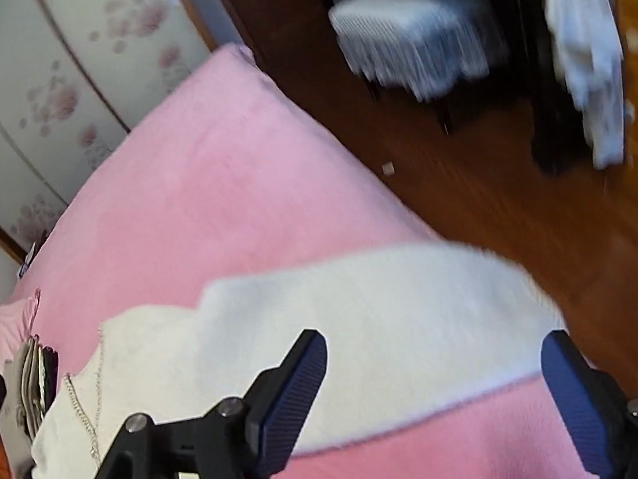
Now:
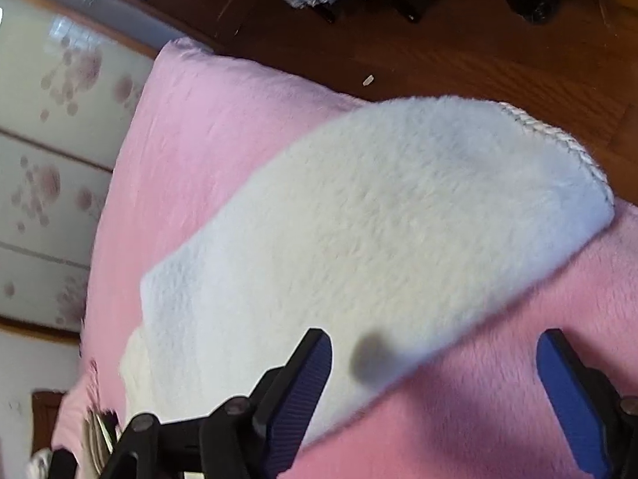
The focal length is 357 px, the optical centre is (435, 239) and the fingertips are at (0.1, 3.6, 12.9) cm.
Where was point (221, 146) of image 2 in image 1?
[311, 210]
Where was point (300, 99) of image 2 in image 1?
[388, 209]
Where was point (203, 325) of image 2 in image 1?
[269, 340]
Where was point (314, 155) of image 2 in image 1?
[405, 265]
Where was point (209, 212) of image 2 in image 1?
[289, 259]
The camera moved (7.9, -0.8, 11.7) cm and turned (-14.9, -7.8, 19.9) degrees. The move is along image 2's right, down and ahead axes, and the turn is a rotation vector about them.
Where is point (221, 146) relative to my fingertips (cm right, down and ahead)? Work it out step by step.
Match in image 1: (311, 210)
Lens distortion: too large to triangulate
Depth ~ 26.0 cm
Right of the camera ~ -18.4 cm
Down from the camera ~ -8.0 cm
Offset = (right, down, depth) - fingertips = (-18.4, -8.0, 26.0) - (0.1, 3.6, 12.9) = (-18.5, -11.6, 13.1) cm
If I closed now, would that point be between the fingertips? no
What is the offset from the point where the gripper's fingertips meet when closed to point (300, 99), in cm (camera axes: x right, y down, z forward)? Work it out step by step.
Match in image 1: (388, 209)
Lens distortion: too large to triangulate
Depth ~ 24.8 cm
Right of the camera ~ -10.5 cm
Down from the camera ~ -10.9 cm
Offset = (right, down, depth) - fingertips = (-10.5, -10.9, 24.8) - (0.1, 3.6, 12.9) = (-10.6, -14.5, 11.9) cm
If I closed now, would that point be between the fingertips? no
